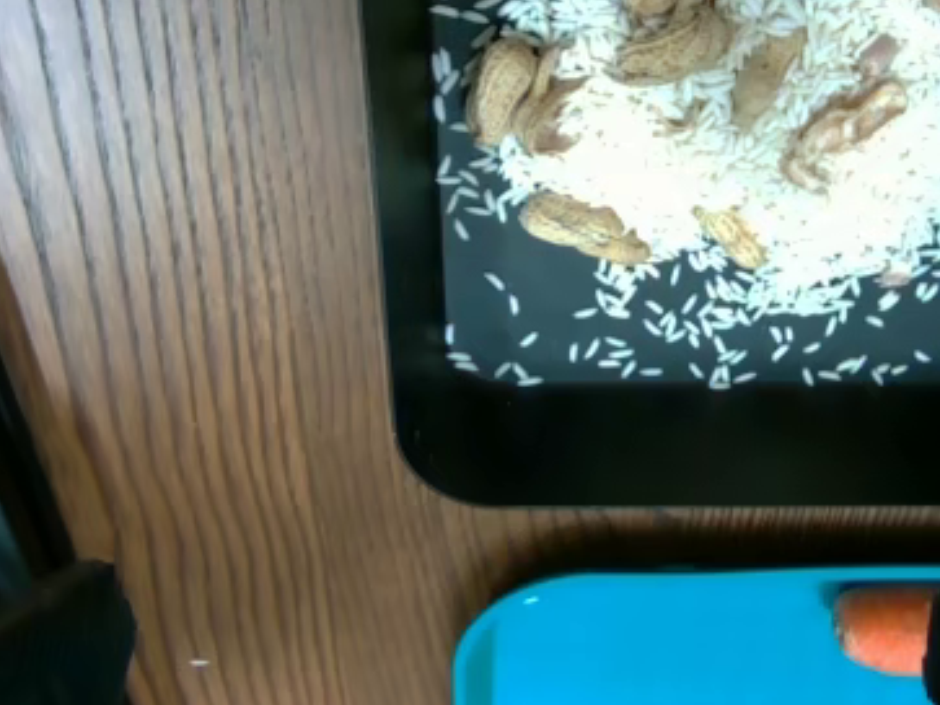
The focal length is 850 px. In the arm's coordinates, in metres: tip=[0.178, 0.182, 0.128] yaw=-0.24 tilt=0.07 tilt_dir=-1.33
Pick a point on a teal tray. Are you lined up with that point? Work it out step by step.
Teal tray: pixel (627, 672)
Spot straight below the gripper: (512, 184)
Gap right in the image: about 0.042 m
Gap up in the image: about -0.194 m
Image right, in the arm's axes = (cos(yaw), sin(yaw)) = (cos(-0.24), sin(-0.24)) = (0.971, -0.238)
Image up, in the arm's axes = (-sin(yaw), cos(yaw)) = (0.238, 0.971)
Move = gap right * image right + gap up * image up = 0.042 * (0.971, -0.238) + (-0.194) * (0.238, 0.971) = (-0.005, -0.198) m
New position = tip + move = (0.178, 0.182) + (-0.005, -0.198) = (0.173, -0.016) m
Length of the move = sqrt((-0.005)^2 + (-0.198)^2) = 0.198 m
Lined up (within 0.02 m)? 0.198 >= 0.02, so no
